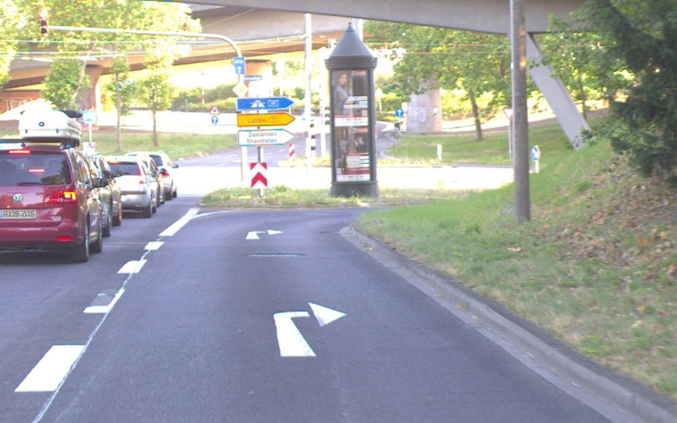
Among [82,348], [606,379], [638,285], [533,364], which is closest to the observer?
[606,379]

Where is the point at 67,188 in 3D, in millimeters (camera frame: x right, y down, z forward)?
(-3626, -300, 25954)

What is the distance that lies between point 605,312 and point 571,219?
469 inches

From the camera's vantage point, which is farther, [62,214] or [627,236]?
[62,214]

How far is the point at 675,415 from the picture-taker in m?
10.2

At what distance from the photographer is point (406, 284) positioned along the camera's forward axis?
21325 millimetres

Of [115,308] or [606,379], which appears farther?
[115,308]

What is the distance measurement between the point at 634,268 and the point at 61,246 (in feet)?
31.5

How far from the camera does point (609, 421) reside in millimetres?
10807

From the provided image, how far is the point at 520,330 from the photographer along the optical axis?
15.7 metres

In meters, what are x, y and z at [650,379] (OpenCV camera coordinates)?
(1.88, 1.01, 11.61)

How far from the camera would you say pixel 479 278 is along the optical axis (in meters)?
19.6

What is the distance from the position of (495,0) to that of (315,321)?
112ft

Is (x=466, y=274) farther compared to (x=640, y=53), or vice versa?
(x=640, y=53)

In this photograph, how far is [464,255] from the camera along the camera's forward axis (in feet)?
74.4

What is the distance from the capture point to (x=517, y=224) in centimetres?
2932

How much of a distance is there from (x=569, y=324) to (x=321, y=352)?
1.96 m

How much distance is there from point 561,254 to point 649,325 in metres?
8.54

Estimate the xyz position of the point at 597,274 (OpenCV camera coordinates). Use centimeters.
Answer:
(257, 62, 1909)

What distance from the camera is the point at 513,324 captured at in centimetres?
1615

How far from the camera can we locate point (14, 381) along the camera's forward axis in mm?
12826

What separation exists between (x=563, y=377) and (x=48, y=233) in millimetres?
13853

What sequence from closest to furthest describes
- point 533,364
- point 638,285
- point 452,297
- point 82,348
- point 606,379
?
point 606,379 → point 533,364 → point 82,348 → point 638,285 → point 452,297
